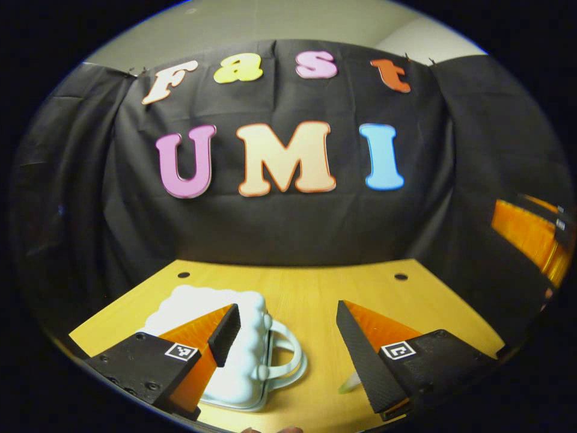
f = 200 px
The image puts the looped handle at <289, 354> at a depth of 27.5 centimeters.
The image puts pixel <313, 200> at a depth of 58.3 centimeters.
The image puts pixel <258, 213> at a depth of 60.0 centimeters.
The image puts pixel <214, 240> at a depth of 63.3 centimeters.
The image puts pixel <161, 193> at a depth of 59.1 centimeters.
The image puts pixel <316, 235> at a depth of 61.3 centimeters.
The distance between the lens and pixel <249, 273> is 62.8 centimeters.
